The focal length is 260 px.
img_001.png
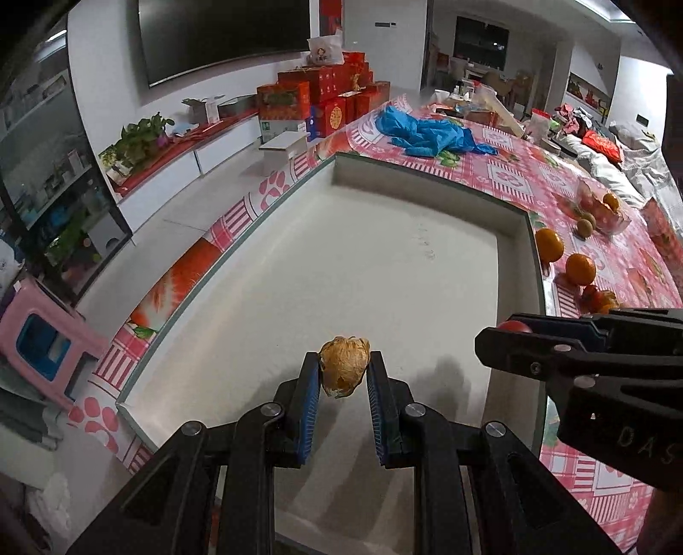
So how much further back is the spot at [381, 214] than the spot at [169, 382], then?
10.7 cm
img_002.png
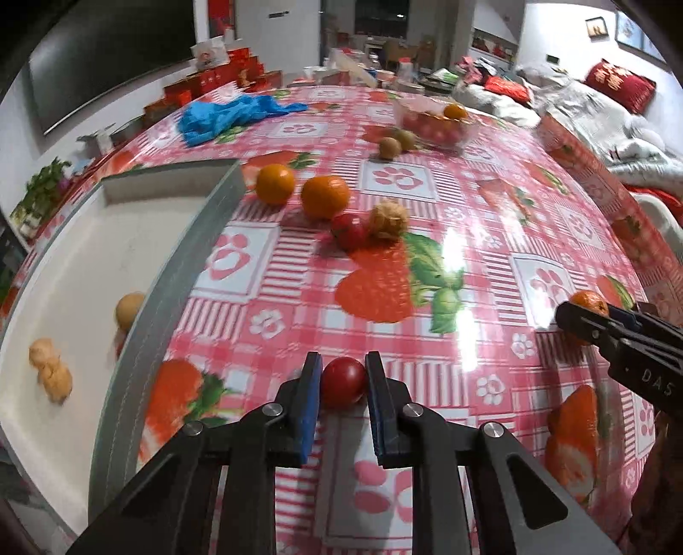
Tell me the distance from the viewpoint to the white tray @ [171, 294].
12.8 cm
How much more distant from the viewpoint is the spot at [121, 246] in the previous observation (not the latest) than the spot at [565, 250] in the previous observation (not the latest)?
73.5 cm
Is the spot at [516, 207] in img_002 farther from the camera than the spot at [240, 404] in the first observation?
yep
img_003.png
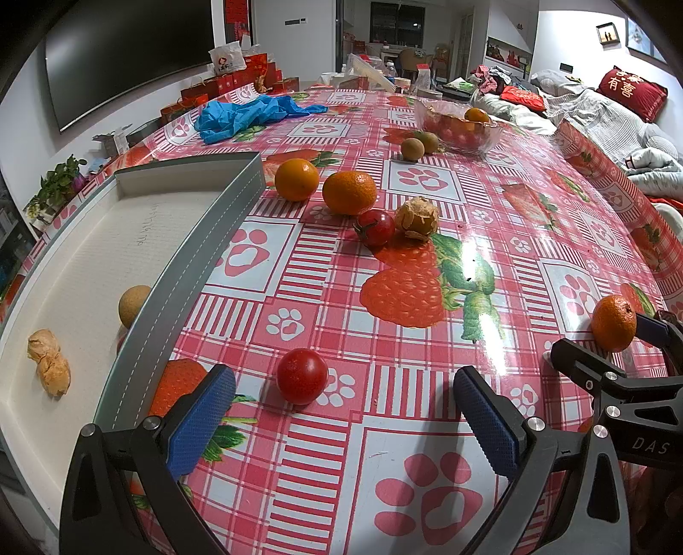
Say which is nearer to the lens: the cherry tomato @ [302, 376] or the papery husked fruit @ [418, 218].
the cherry tomato
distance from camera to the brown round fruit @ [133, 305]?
10.4 cm
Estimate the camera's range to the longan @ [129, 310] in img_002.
11.2 cm
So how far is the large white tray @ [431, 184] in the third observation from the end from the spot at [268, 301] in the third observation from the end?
18.7 cm
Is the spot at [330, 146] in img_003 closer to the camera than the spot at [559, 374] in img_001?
nope
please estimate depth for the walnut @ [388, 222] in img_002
16.7 cm
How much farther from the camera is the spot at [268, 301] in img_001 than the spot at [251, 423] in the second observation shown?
11.0 cm
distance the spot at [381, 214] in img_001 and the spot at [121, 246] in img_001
137.3 cm
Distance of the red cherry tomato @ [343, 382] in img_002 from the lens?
10.5 cm
